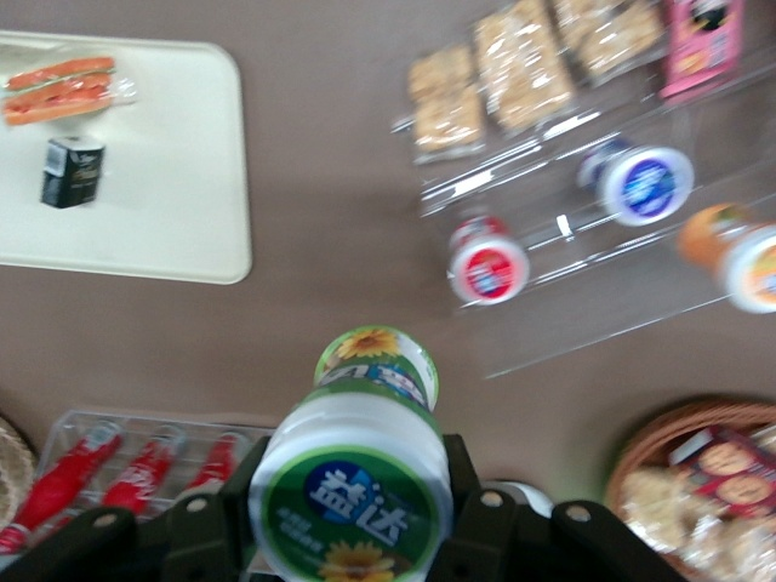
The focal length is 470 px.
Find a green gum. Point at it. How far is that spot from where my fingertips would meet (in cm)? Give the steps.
Where the fingertips would meet: pixel (364, 452), depth ≈ 15.5 cm
Green gum: pixel (355, 486), depth ≈ 11.7 cm
Ahead = object depth − fingertip depth = 11.7 − 15.5 = -3.8 cm
Right of the fingertips ≈ 0.0 cm
Down from the fingertips ≈ -0.4 cm
Distance = √(ahead² + right² + down²) = √((-3.8)² + 0.0² + (-0.4)²) = 3.8 cm
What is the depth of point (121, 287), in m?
0.605
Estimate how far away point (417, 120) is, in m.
0.449
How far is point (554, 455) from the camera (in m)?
0.652
